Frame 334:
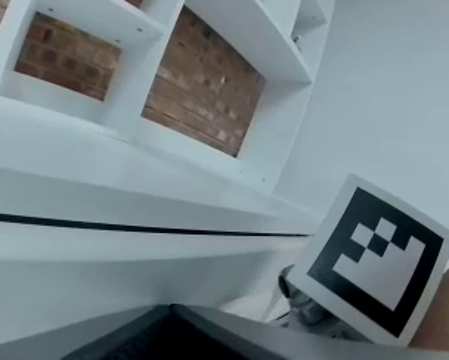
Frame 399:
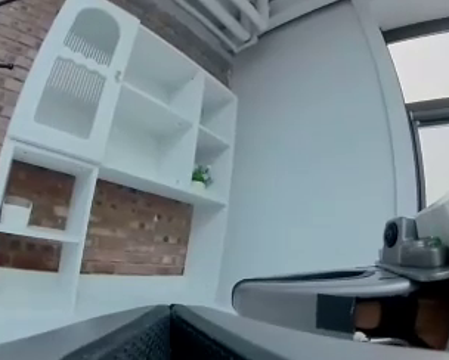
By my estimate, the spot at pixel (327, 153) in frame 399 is 133.5 cm from the camera.
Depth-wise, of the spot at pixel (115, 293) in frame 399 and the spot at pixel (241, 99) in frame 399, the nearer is the spot at pixel (115, 293) in frame 399.
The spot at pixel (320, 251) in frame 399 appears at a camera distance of 120.2 cm.
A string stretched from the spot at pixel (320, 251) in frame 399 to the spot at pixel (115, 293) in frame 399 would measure 108.7 cm.
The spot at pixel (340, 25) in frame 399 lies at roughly 144.6 cm from the camera.
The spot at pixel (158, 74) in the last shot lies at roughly 115.1 cm from the camera.
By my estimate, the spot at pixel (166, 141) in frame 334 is 79.6 cm from the camera.
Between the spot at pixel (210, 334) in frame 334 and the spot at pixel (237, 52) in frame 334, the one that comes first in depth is the spot at pixel (210, 334) in frame 334.
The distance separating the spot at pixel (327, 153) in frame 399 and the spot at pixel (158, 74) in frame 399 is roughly 106.5 cm.
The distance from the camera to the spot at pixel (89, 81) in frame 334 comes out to 59.1 cm.
